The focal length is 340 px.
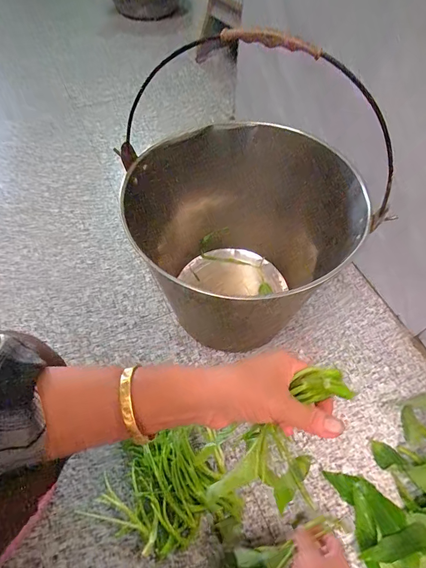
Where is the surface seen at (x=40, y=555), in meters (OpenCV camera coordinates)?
(-0.241, 0.379, 0.472)

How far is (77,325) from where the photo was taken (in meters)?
0.663

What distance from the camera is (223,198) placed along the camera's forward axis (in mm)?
672

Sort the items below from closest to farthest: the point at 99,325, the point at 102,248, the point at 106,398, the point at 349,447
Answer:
the point at 106,398, the point at 349,447, the point at 99,325, the point at 102,248

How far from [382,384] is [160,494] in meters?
0.424

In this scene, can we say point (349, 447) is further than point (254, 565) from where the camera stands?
Yes

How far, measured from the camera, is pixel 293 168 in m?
0.628

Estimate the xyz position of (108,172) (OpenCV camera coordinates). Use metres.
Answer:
(-0.284, -0.302, 0.913)

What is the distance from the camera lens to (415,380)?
624 millimetres

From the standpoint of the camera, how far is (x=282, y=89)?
0.967 meters

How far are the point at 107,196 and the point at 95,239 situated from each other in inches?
5.57

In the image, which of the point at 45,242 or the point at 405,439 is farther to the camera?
the point at 45,242

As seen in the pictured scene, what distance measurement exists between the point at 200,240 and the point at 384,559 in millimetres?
604

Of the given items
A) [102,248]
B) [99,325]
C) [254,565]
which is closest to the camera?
[254,565]

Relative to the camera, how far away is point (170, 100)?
1.091 m

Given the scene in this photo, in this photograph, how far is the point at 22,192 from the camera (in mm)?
868

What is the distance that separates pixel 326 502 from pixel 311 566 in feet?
0.526

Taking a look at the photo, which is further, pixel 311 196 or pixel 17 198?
pixel 17 198

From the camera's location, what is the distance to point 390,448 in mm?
558

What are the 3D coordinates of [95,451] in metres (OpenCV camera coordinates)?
(-0.189, 0.269, 0.542)

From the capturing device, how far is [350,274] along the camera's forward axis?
75.2cm

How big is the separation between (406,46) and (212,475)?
71.9cm

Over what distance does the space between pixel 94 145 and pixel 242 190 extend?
1.915ft
